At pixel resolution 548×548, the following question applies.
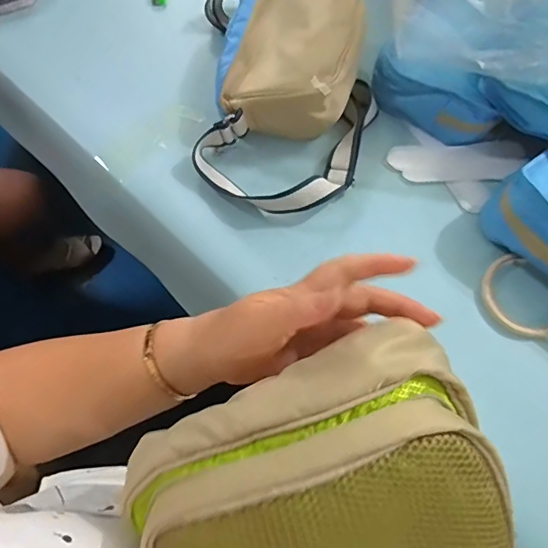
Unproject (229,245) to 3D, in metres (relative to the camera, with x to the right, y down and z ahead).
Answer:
(-0.060, -0.037, 0.599)

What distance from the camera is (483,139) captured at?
0.574 meters

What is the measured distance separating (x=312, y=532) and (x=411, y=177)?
441 mm

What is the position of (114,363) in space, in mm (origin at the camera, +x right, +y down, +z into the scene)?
(-115, 64, 316)

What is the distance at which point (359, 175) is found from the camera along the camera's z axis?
54.9cm

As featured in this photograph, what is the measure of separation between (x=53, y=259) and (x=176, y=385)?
41.11 inches

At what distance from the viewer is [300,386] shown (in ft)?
0.819

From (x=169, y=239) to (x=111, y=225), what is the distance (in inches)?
2.94

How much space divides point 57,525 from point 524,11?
2.045 feet

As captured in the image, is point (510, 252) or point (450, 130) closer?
point (510, 252)

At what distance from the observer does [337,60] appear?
1.710ft

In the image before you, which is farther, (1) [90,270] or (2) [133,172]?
(1) [90,270]

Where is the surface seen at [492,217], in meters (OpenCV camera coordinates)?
(0.236, -0.060, 0.506)

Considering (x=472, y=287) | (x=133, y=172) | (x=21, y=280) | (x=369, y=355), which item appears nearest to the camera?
(x=369, y=355)

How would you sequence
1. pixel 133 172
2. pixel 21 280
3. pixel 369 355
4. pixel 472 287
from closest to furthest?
pixel 369 355 → pixel 472 287 → pixel 133 172 → pixel 21 280

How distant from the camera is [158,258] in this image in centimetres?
59.9

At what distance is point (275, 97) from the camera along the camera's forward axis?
0.514m

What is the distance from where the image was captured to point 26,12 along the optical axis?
68.6 centimetres

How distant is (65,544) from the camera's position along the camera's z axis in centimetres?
23.7

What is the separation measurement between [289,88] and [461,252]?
0.265m

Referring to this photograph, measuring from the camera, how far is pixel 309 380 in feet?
0.825

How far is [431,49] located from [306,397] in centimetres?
45.9

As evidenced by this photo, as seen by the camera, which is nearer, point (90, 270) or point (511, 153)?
point (511, 153)
